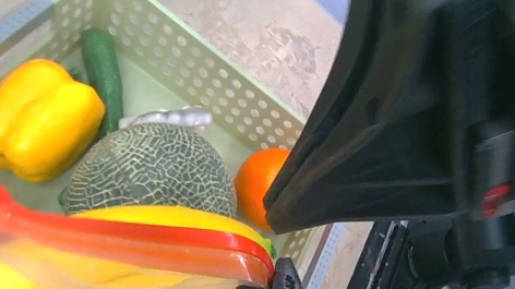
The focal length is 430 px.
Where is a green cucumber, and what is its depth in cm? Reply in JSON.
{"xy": [98, 50], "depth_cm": 36.7}
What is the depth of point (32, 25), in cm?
29.9
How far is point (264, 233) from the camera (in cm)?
41.6
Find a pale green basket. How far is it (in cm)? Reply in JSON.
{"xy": [174, 71], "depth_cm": 40.3}
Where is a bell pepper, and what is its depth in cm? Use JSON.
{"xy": [40, 118], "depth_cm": 29.4}
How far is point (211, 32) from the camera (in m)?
0.481
